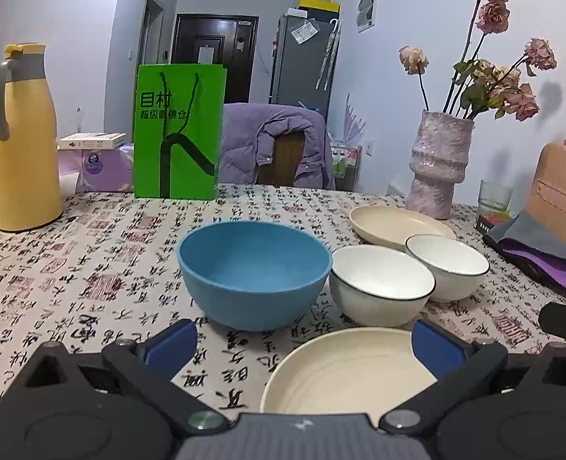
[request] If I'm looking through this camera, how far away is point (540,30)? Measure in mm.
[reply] 646 mm.
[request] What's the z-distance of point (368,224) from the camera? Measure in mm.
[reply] 627 mm.
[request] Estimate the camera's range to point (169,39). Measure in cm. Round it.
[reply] 417 cm.
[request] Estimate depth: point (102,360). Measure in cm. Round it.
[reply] 8 cm.
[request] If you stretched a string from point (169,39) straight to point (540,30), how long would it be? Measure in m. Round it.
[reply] 4.79 m.
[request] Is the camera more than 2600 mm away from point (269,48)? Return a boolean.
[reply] True
